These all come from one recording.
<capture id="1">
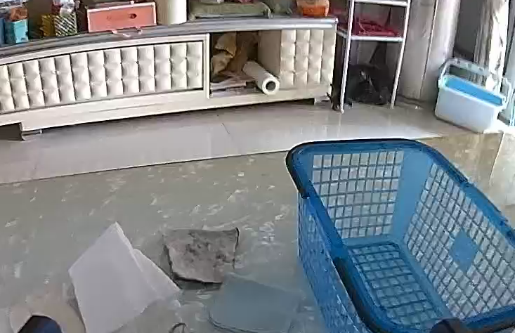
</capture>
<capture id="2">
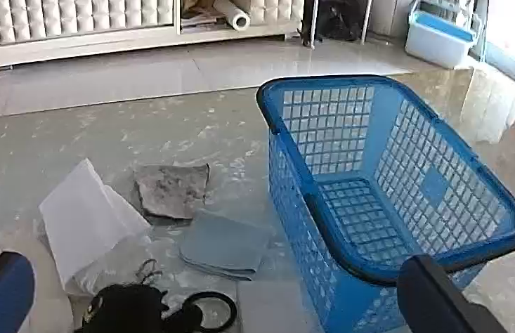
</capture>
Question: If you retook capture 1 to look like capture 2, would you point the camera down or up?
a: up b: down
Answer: b

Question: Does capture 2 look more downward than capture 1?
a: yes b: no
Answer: a

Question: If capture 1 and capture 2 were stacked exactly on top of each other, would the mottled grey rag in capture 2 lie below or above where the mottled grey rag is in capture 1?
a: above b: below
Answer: a

